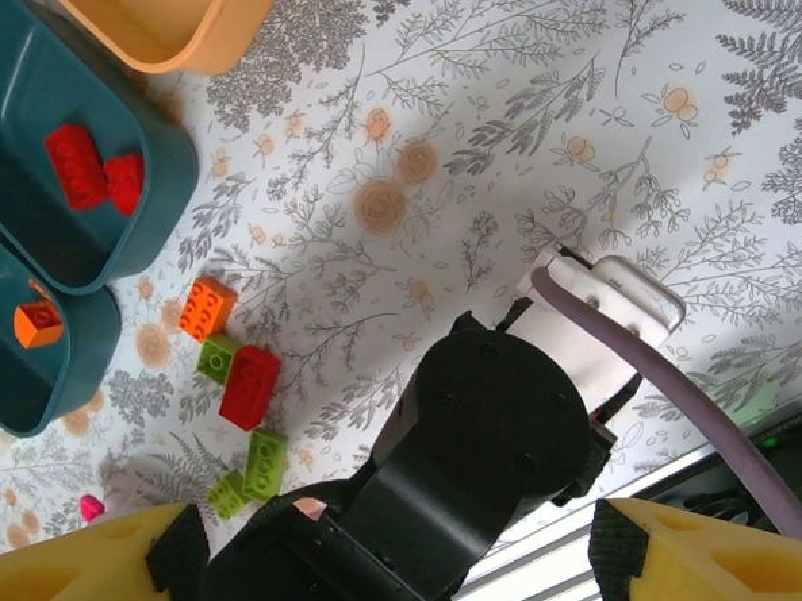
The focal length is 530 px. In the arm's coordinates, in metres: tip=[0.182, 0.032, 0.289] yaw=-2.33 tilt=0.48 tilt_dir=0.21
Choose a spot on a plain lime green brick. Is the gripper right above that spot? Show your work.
Plain lime green brick: at (267, 459)
Where the gripper would land: (483, 411)
Gap right in the image ≈ -0.234 m
Gap up in the image ≈ -0.139 m
Image right, in the arm's axes = (cos(yaw), sin(yaw)) = (cos(-2.33), sin(-2.33)) = (-0.688, -0.725)
Image up, in the arm's axes = (-sin(yaw), cos(yaw)) = (0.725, -0.688)
Move = gap right · image right + gap up · image up = -0.234 · (-0.688, -0.725) + (-0.139) · (0.725, -0.688) = (0.060, 0.265) m
Goal = tip + move = (0.182, 0.032) + (0.060, 0.265) = (0.242, 0.297) m
Distance to move = √(0.060² + 0.265²) = 0.272 m
Lined up (within 0.02 m)? 0.272 ≥ 0.02, so no
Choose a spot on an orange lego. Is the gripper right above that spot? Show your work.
Orange lego: at (208, 304)
Where the gripper would land: (483, 411)
Gap right in the image ≈ -0.270 m
Gap up in the image ≈ -0.005 m (as if seen from straight overhead; perspective puts the point's pixel above the landing spot)
Image right, in the arm's axes = (cos(yaw), sin(yaw)) = (cos(-2.33), sin(-2.33)) = (-0.688, -0.725)
Image up, in the arm's axes = (-sin(yaw), cos(yaw)) = (0.725, -0.688)
Move = gap right · image right + gap up · image up = -0.270 · (-0.688, -0.725) + (-0.005) · (0.725, -0.688) = (0.182, 0.199) m
Goal = tip + move = (0.182, 0.032) + (0.182, 0.199) = (0.364, 0.231) m
Distance to move = √(0.182² + 0.199²) = 0.270 m
Lined up (within 0.02 m)? 0.270 ≥ 0.02, so no
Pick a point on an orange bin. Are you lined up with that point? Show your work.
Orange bin: at (158, 37)
Where the gripper would land: (483, 411)
Gap right in the image ≈ -0.301 m
Gap up in the image ≈ 0.204 m
Image right, in the arm's axes = (cos(yaw), sin(yaw)) = (cos(-2.33), sin(-2.33)) = (-0.688, -0.725)
Image up, in the arm's axes = (-sin(yaw), cos(yaw)) = (0.725, -0.688)
Move = gap right · image right + gap up · image up = -0.301 · (-0.688, -0.725) + 0.204 · (0.725, -0.688) = (0.355, 0.078) m
Goal = tip + move = (0.182, 0.032) + (0.355, 0.078) = (0.537, 0.110) m
Distance to move = √(0.355² + 0.078²) = 0.363 m
Lined up (within 0.02 m)? 0.363 ≥ 0.02, so no
